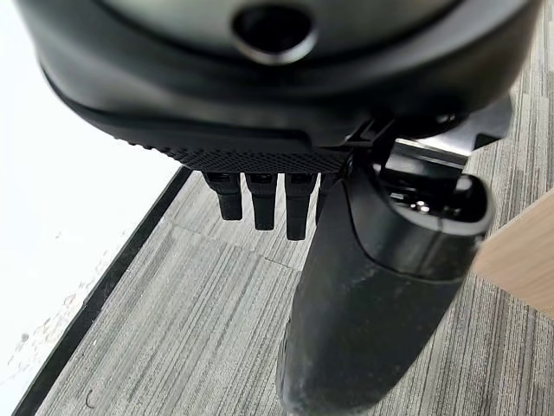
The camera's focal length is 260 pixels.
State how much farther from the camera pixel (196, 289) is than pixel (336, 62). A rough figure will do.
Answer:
57 centimeters
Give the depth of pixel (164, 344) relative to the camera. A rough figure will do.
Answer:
57 centimeters
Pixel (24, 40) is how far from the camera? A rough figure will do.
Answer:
36 centimeters
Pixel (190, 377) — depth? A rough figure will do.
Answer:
54 centimeters
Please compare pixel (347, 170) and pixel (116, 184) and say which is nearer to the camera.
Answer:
pixel (347, 170)
